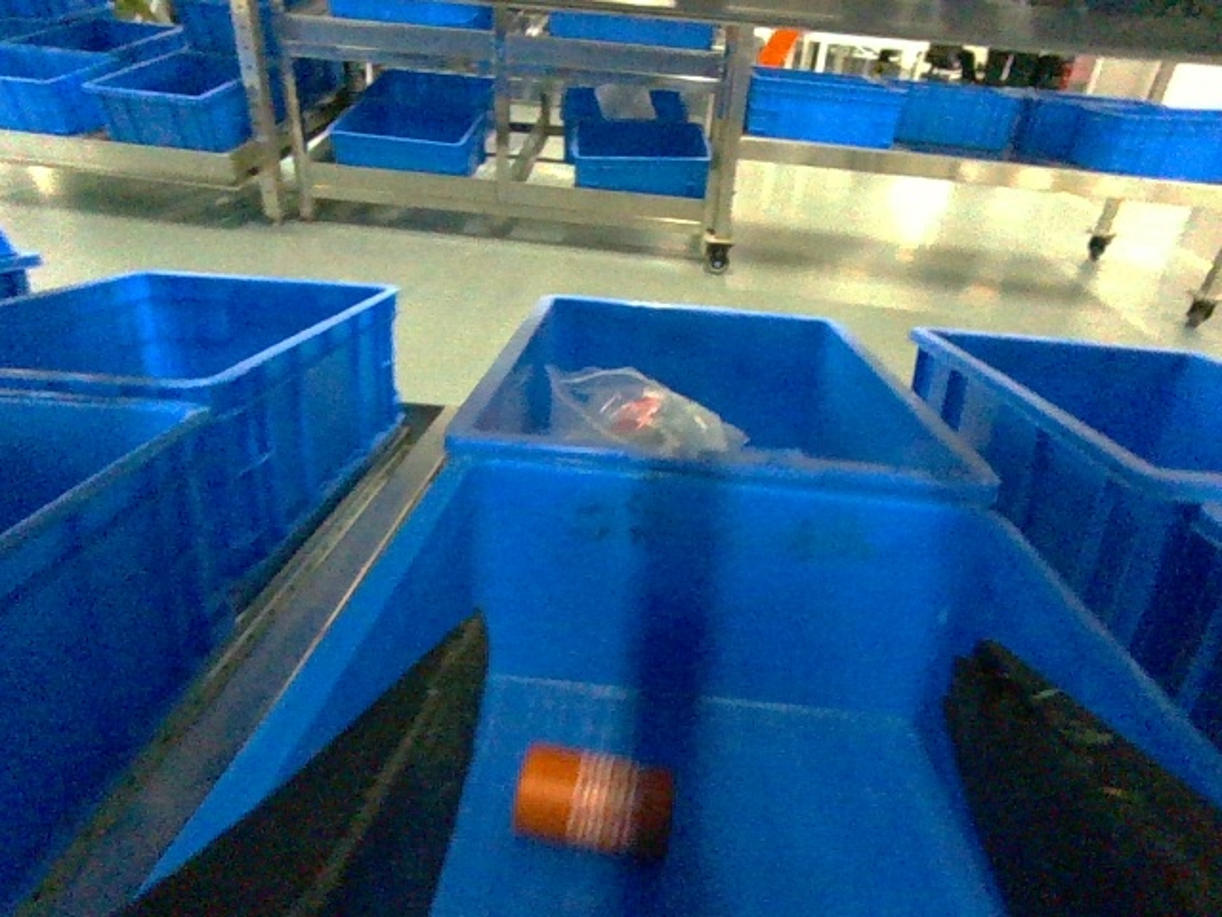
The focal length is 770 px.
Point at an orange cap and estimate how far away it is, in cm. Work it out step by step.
Location: (594, 799)
Edge pixels: (516, 788), (670, 815)
Size in pixels = sqrt((670 - 516)^2 + (815 - 788)^2) = 156 px
Actual size ≈ 8.1 cm
Distance = focal length * actual size / size in pixels = 770 * 8.1 / 156 = 40.0 cm
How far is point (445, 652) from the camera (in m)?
0.09
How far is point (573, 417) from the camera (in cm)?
63.5
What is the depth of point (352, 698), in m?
0.28
